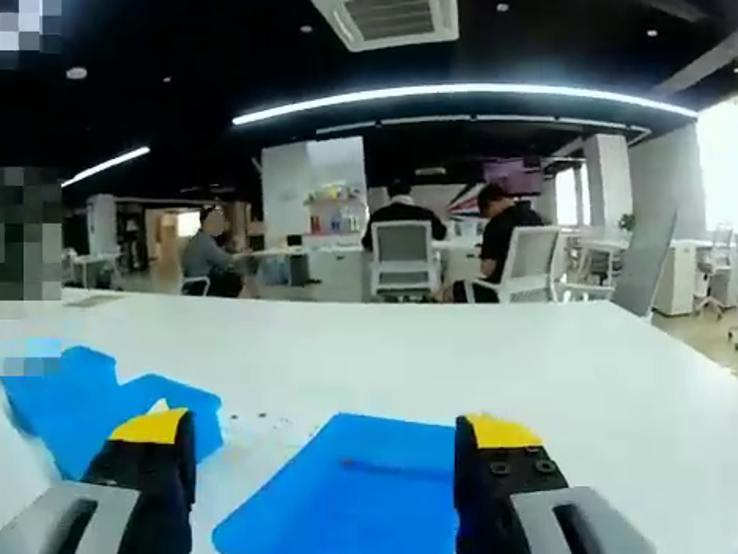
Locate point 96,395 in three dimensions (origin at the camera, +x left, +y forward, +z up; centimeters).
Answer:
(35.6, 31.6, -16.9)

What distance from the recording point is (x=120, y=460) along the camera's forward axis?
61mm

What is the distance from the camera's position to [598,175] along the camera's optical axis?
392.5cm

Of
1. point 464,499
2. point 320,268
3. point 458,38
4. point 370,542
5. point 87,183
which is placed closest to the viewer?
point 464,499

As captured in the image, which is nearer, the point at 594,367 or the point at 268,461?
the point at 268,461

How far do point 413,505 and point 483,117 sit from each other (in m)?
4.796

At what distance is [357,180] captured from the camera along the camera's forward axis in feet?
12.783

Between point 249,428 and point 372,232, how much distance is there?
224.0 centimetres

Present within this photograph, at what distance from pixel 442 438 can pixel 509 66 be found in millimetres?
3441

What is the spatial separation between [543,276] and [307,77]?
2750 mm

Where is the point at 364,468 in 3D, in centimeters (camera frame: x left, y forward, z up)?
(-0.1, 27.2, -17.6)

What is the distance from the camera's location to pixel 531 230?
66.37 inches

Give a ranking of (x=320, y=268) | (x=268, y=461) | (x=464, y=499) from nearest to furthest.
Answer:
(x=464, y=499) → (x=268, y=461) → (x=320, y=268)

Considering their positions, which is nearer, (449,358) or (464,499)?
(464,499)

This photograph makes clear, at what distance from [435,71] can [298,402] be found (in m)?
3.335

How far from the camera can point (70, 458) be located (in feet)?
0.566

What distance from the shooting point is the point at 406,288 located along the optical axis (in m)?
2.561

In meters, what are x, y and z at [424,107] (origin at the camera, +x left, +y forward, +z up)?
(-0.776, 3.909, 2.173)

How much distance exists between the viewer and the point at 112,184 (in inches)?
151.52

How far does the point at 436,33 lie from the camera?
1.983 metres

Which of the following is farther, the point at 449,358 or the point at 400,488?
the point at 449,358

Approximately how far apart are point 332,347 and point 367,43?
2472 millimetres

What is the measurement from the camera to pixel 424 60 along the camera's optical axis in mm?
2595
